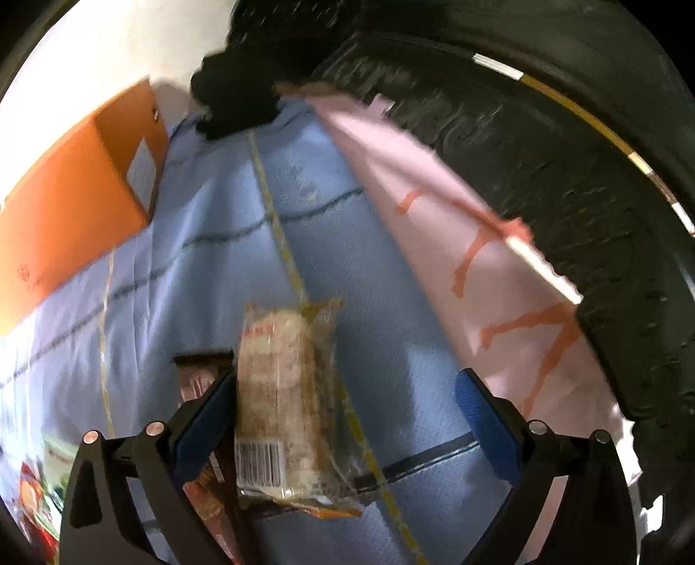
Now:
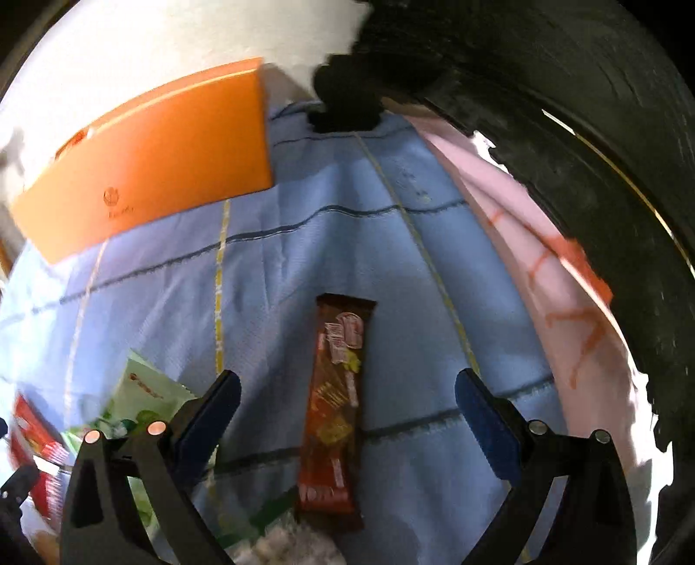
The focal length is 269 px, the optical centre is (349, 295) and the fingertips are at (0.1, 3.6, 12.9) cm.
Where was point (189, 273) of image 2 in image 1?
[84, 341]
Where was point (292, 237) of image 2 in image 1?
[159, 285]
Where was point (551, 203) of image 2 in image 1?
[467, 167]
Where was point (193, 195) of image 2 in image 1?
[81, 255]
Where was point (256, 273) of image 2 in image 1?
[129, 334]
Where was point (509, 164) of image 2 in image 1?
[413, 127]
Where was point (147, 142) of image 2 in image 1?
[38, 212]
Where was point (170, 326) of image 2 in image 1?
[78, 399]
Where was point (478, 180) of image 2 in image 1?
[390, 155]
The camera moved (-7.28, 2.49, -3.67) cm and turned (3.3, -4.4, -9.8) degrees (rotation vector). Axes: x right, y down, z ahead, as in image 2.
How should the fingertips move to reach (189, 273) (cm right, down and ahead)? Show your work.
Match in image 1: (84, 341)
Lens distortion: too large to triangulate
Estimated depth ≈ 17.4 cm
Right of the camera ≈ -11.9 cm
Down from the camera ≈ -1.7 cm
Offset = (right, down, depth) − fingertips = (-11.9, -1.7, 17.4) − (0.1, 3.6, 12.9) = (-12.0, -5.3, 4.5) cm
If I closed now, would that point be between the fingertips? no
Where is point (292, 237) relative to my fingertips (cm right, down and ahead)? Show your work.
Match in image 1: (159, 285)
Lens distortion: too large to triangulate
Estimated depth ≈ 19.5 cm
Right of the camera ≈ -4.2 cm
Down from the camera ≈ -4.4 cm
Offset = (right, down, depth) − fingertips = (-4.2, -4.4, 19.5) − (0.1, 3.6, 12.9) = (-4.3, -8.0, 6.6) cm
If I closed now, would that point be between the fingertips? no
